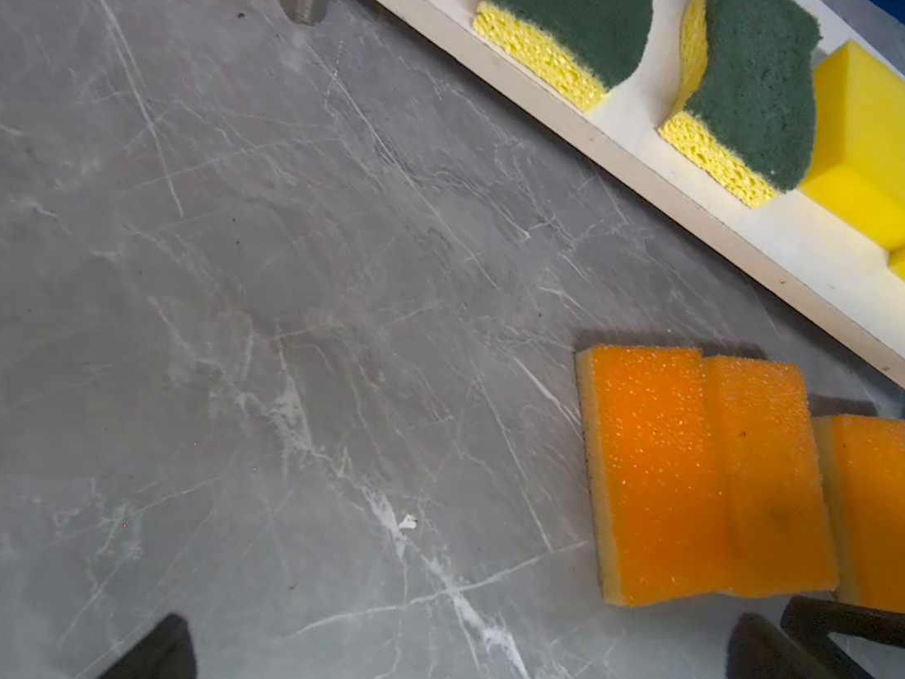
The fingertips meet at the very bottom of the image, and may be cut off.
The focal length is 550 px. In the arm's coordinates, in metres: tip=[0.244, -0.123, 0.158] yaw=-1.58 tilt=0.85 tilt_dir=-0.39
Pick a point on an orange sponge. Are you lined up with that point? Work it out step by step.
Orange sponge: at (662, 518)
Going straight down, the gripper lands at: (317, 576)
Gap right in the picture ≈ 0.159 m
Gap up in the picture ≈ 0.018 m
Picture right, in the arm's axes = (cos(yaw), sin(yaw)) = (cos(-1.58), sin(-1.58)) = (-0.009, -1.000)
Picture up, in the arm's axes = (-sin(yaw), cos(yaw)) = (1.000, -0.009)
Move = gap right × picture right + gap up × picture up = 0.159 × (-0.009, -1.000) + 0.018 × (1.000, -0.009) = (0.017, -0.159) m
New position = tip + move = (0.244, -0.123) + (0.017, -0.159) = (0.261, -0.282) m
Distance to move = √(0.017² + (-0.159)²) = 0.160 m
Lined up (within 0.02 m)? 0.160 ≥ 0.02, so no
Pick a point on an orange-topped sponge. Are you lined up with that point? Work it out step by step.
Orange-topped sponge: at (876, 491)
Going straight down, the gripper lands at: (317, 576)
Gap right in the picture ≈ 0.317 m
Gap up in the picture ≈ 0.031 m
Picture right, in the arm's axes = (cos(yaw), sin(yaw)) = (cos(-1.58), sin(-1.58)) = (-0.009, -1.000)
Picture up, in the arm's axes = (-sin(yaw), cos(yaw)) = (1.000, -0.009)
Move = gap right × picture right + gap up × picture up = 0.317 × (-0.009, -1.000) + 0.031 × (1.000, -0.009) = (0.028, -0.317) m
New position = tip + move = (0.244, -0.123) + (0.028, -0.317) = (0.272, -0.440) m
Distance to move = √(0.028² + (-0.317)²) = 0.318 m
Lined up (within 0.02 m)? 0.318 ≥ 0.02, so no
